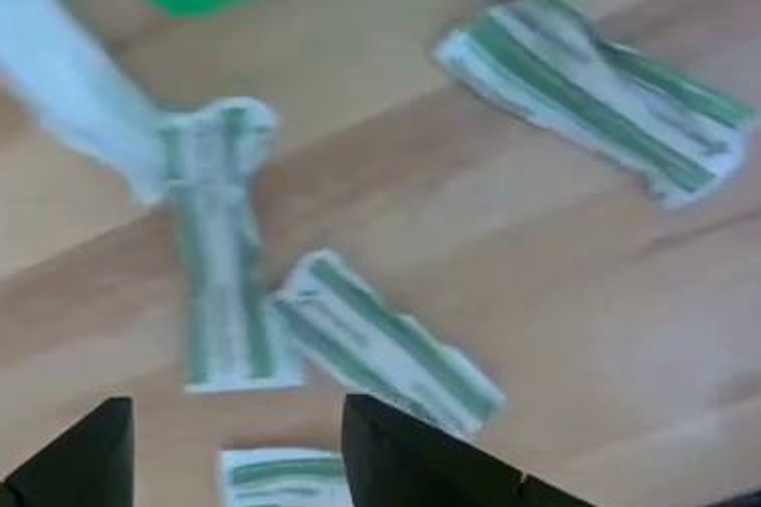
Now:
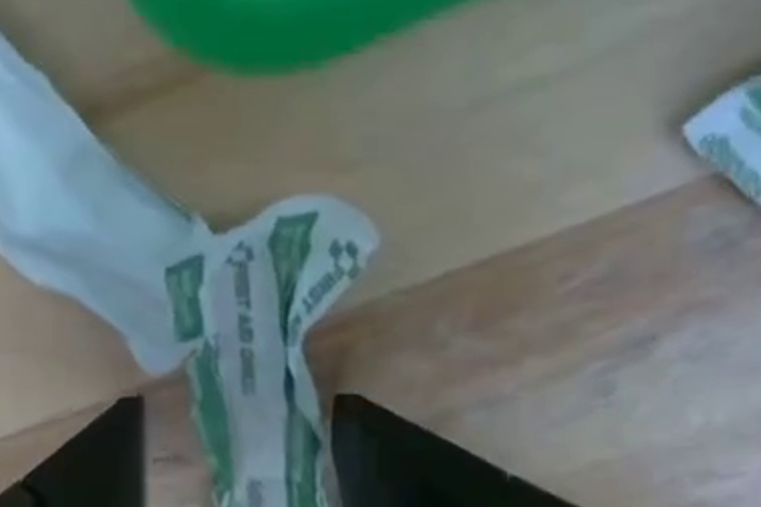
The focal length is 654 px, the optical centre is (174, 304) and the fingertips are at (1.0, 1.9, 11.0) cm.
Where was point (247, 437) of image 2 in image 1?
[207, 244]
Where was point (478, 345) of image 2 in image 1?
[337, 188]
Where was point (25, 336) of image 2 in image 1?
[68, 188]
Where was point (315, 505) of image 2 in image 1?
[254, 302]
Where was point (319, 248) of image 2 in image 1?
[247, 128]
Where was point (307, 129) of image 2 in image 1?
[233, 55]
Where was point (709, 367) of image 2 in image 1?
[475, 199]
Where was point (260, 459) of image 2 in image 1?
[221, 268]
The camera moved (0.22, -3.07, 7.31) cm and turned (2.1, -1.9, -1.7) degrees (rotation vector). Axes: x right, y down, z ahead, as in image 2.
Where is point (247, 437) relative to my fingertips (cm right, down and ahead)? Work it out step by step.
Same point in image 1: (207, 244)
Lens distortion: small
Corrected for the turn = (207, 244) rotated by (-2.1, 1.9, 1.7) degrees = (230, 269)
Shift in y = 269 - 437 = -168 px
Pixels from centre = 269 - 304 = -35 px
Depth = (focal length × move down - pixels from centre × move ahead) / shift = (654 × (-3.07) - (-35) × 7.31) / (-168) = (-2007.78 - (-255.85)) / (-168) = -1751.93 / (-168) = 10.4 cm
Right of the camera = (x - centre x) × depth / focal length = (247 - 174) × 10.4 / 654 = 1.2 cm
Down from the camera = (y - centre y) × depth / focal length = (437 - 304) × 10.4 / 654 = 2.1 cm
Offset = (right, down, depth) - fingertips = (1.2, 2.1, 10.4) - (1.0, 1.9, 11.0) = (0.2, 0.2, -0.6) cm
Between the fingers? yes
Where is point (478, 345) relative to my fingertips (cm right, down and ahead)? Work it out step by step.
Same point in image 1: (337, 188)
Lens distortion: small
Corrected for the turn = (337, 188) rotated by (-2.1, 1.9, 1.7) degrees = (362, 217)
Shift in y = 217 - 345 = -128 px
Pixels from centre = 217 - 304 = -87 px
Depth = (focal length × move down - pixels from centre × move ahead) / shift = (654 × (-3.07) - (-87) × 7.31) / (-128) = (-2007.78 - (-635.97)) / (-128) = -1371.81 / (-128) = 10.7 cm
Right of the camera = (x - centre x) × depth / focal length = (478 - 174) × 10.7 / 654 = 5.0 cm
Down from the camera = (y - centre y) × depth / focal length = (345 - 304) × 10.7 / 654 = 0.7 cm
Offset = (right, down, depth) - fingertips = (5.0, 0.7, 10.7) - (1.0, 1.9, 11.0) = (4.0, -1.2, -0.3) cm
Between the fingers? maybe
